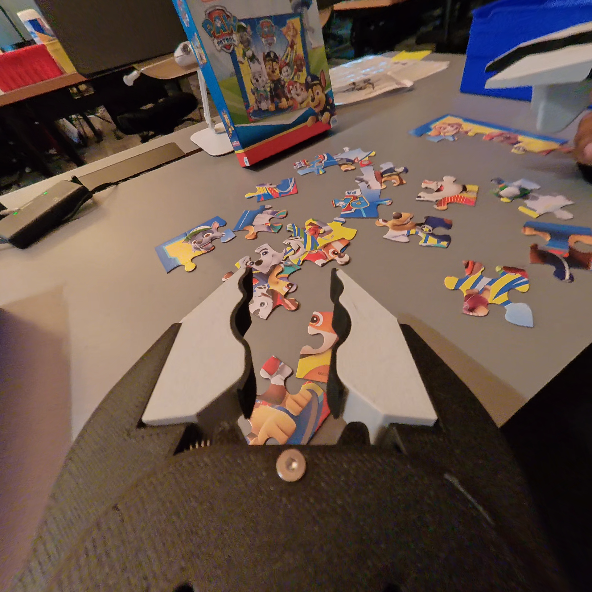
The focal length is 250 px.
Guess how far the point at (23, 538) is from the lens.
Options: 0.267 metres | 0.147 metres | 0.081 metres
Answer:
0.147 metres
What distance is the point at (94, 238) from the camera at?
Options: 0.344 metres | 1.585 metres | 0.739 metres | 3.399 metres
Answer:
0.344 metres
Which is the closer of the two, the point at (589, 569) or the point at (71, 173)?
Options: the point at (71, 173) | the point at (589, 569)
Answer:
the point at (589, 569)
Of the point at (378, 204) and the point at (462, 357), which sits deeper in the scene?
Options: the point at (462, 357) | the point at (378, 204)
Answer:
the point at (378, 204)
